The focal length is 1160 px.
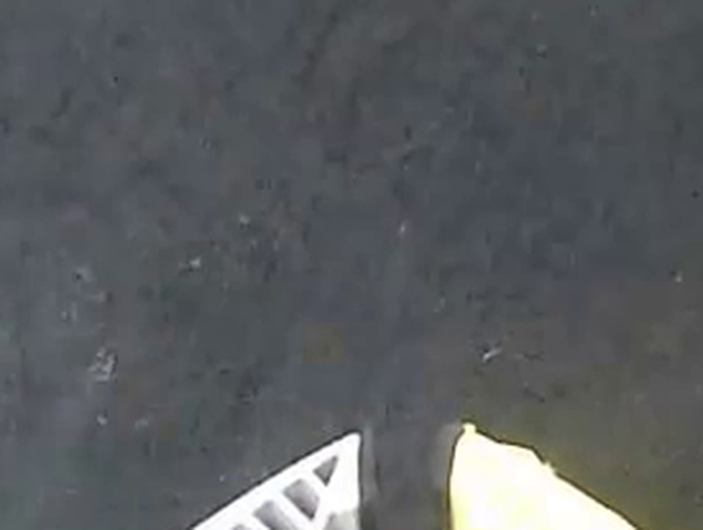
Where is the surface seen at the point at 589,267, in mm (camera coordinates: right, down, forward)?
(44, 0, 211)

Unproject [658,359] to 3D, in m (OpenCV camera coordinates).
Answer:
(0.055, 0.017, 0.205)

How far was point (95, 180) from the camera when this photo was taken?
0.204m

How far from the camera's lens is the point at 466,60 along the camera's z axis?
227mm

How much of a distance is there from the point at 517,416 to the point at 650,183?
0.056m

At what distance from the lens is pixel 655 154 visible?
224mm

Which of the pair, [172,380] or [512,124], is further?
[512,124]

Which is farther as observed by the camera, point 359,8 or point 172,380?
point 359,8

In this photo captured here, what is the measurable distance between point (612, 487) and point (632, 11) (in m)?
0.102

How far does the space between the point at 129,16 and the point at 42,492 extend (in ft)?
0.294

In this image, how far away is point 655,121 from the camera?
0.746ft

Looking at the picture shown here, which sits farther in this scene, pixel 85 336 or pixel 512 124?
pixel 512 124

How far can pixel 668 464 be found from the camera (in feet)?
0.644

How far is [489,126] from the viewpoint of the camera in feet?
0.725

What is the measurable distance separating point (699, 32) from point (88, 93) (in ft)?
0.406

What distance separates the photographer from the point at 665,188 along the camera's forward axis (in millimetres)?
221

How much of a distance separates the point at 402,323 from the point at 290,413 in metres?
0.025

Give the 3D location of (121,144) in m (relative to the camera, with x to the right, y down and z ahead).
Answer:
(-0.040, -0.021, 0.208)

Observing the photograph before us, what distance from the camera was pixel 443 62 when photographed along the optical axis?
226 millimetres

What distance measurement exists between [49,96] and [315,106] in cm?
4.7

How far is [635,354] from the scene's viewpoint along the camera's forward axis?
20.4cm
